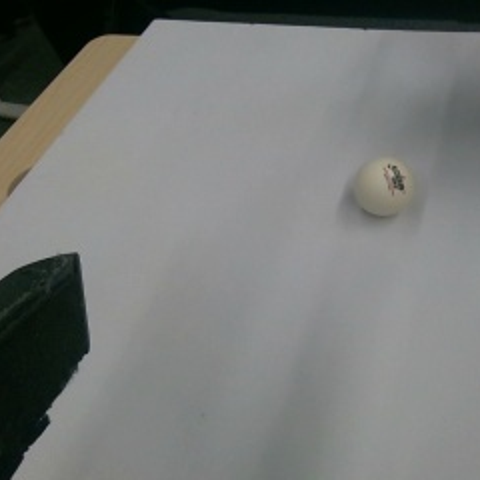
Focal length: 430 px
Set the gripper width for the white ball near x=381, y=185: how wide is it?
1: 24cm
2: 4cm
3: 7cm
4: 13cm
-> 2
